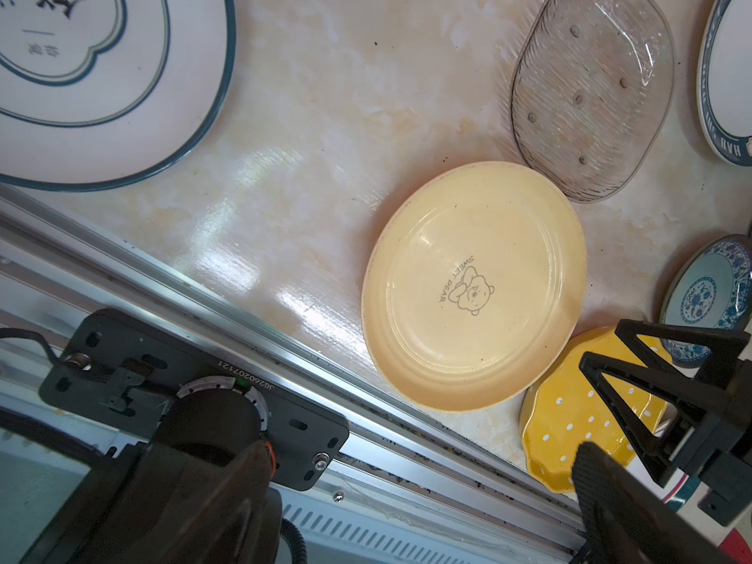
Should someone behind the camera, looking the same way, grab the white dark-rimmed plate at [105, 81] with their right or left hand to avoid reaching across their body?
Left
If I flick the white dark-rimmed plate at [105, 81] sideways toward whichever left-or-right border of the image is closest, does it go right or left?
Left
Moving sideways, through which edge could the small blue-patterned plate at [709, 298] leave the frame only after the longer trip: left or right?
Left
